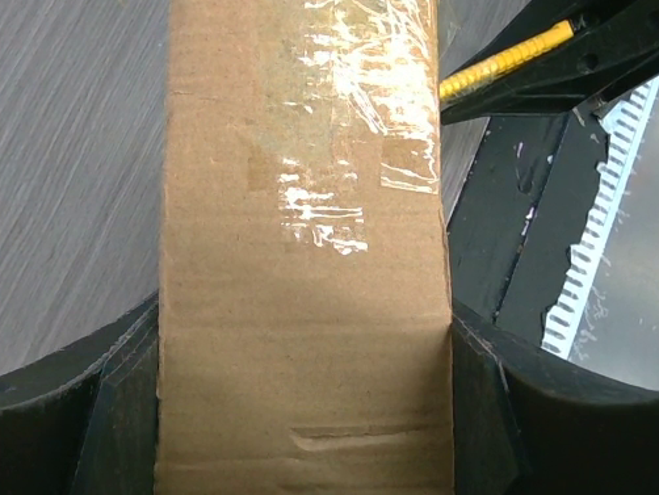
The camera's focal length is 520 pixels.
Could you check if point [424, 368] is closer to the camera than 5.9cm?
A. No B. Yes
A.
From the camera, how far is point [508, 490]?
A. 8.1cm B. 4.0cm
A.
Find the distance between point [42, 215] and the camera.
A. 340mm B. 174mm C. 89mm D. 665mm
A.
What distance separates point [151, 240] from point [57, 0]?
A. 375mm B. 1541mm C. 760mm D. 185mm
D.
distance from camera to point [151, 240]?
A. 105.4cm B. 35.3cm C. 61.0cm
B.
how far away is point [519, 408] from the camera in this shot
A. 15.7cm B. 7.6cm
B.
